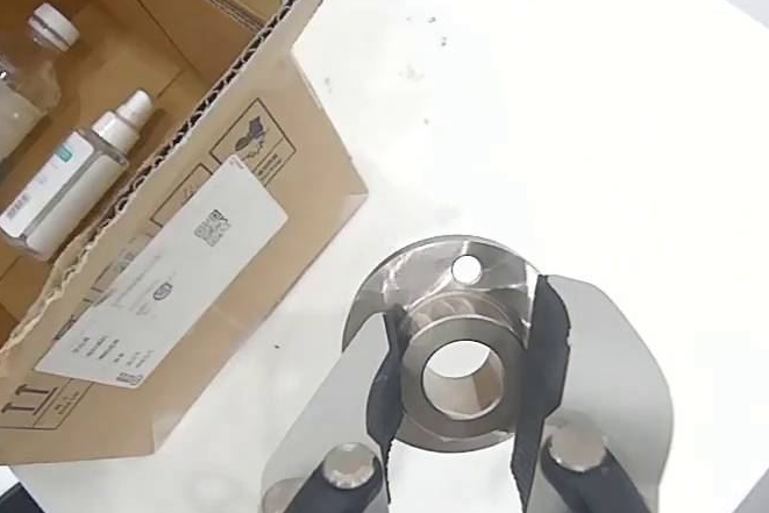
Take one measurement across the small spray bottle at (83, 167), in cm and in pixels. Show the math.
Actual size ~ 13.9 cm
Edges: (16, 247), (147, 93)
Apparent size = sqrt((147 - 16)**2 + (247 - 93)**2) = 202 px
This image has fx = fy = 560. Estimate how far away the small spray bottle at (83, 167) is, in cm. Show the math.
Distance from the camera = focal length * actual size / apparent size = 560 * 13.9 / 202 = 38.5 cm
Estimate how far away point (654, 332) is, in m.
0.36
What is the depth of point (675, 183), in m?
0.38
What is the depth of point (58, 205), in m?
0.38
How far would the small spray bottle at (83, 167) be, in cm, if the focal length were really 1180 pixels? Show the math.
Distance from the camera = focal length * actual size / apparent size = 1180 * 13.9 / 202 = 81.2 cm
